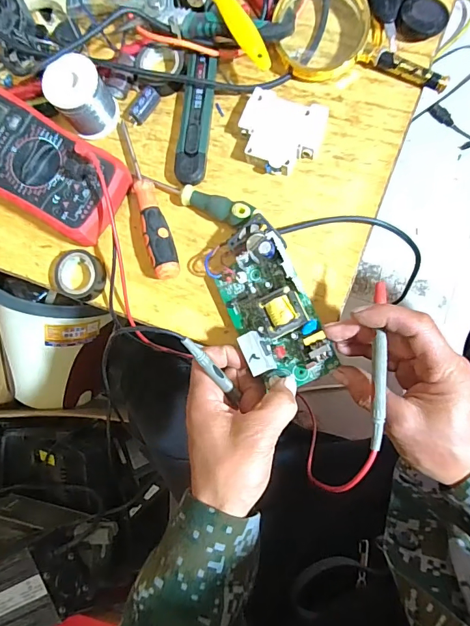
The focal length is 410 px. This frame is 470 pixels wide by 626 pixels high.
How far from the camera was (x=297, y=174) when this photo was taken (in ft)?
1.307

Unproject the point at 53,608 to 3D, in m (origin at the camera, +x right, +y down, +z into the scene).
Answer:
(-0.244, 0.399, 0.521)

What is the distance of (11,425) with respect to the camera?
78.4 centimetres

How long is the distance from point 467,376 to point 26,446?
0.728 meters

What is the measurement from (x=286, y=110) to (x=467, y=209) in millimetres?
698

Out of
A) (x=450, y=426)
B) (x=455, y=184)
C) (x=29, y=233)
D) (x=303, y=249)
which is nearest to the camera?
(x=450, y=426)

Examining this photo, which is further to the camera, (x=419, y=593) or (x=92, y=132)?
(x=92, y=132)

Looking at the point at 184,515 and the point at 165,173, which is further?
the point at 165,173

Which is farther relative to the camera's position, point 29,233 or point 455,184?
point 455,184

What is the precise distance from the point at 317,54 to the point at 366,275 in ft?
1.851

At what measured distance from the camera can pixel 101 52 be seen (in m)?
0.454

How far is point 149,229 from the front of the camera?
1.253 ft

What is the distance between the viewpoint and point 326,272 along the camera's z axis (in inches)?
14.87

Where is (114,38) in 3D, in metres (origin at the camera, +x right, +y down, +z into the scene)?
(-0.126, -0.286, 0.446)

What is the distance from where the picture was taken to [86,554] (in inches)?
23.67

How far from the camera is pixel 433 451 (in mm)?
285

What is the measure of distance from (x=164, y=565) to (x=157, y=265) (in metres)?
0.244

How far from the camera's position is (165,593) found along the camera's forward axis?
27.2 centimetres

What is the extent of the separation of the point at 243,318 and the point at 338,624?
27.9cm

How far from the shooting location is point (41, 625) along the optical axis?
0.522 metres

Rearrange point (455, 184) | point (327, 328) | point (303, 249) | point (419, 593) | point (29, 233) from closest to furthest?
point (419, 593) → point (327, 328) → point (303, 249) → point (29, 233) → point (455, 184)

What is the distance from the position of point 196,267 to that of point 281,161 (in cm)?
12.6

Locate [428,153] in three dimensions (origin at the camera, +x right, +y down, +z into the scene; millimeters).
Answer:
(433, -356, 932)
